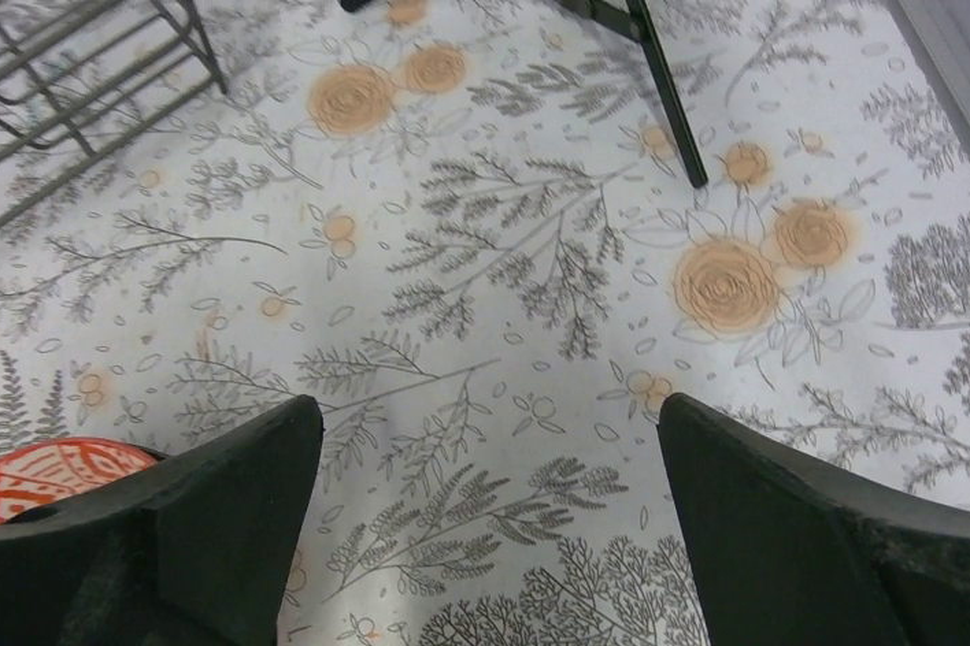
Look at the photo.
* **the red-patterned bowl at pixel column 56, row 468 horizontal offset from tool tip:** left: 11.9 cm
